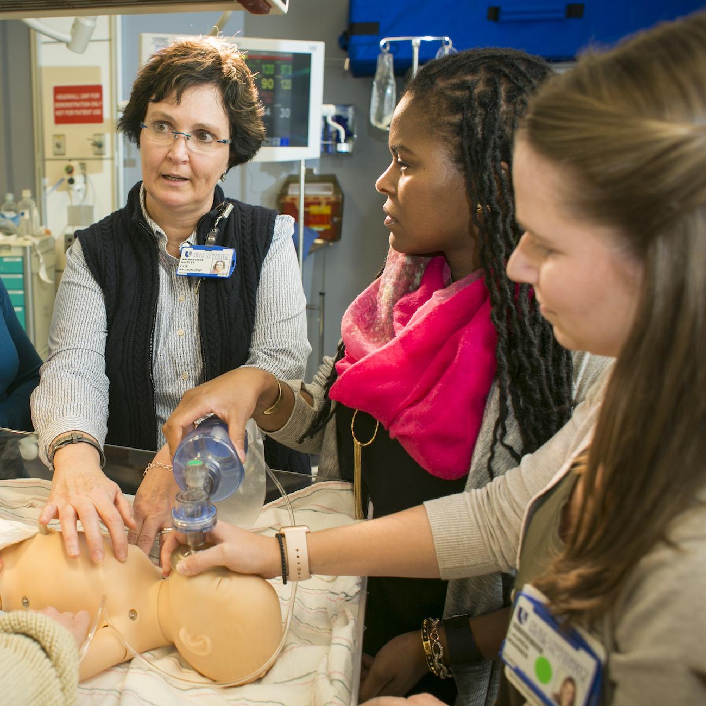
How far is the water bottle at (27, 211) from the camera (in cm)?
387.9
